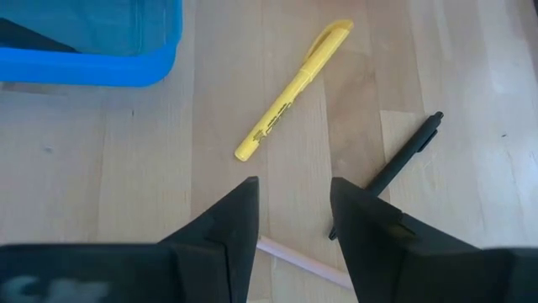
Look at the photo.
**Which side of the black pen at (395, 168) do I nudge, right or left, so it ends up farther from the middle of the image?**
left

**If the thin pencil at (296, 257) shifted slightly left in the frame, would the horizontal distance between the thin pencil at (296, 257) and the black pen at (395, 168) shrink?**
no

